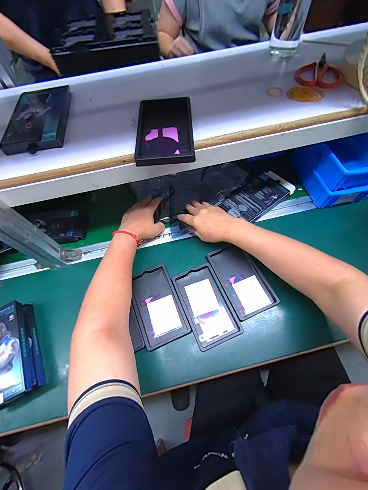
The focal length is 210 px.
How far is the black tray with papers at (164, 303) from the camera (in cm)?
44.7
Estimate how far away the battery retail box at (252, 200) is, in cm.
54.8
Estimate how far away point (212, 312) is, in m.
0.433
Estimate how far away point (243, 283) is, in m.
0.450
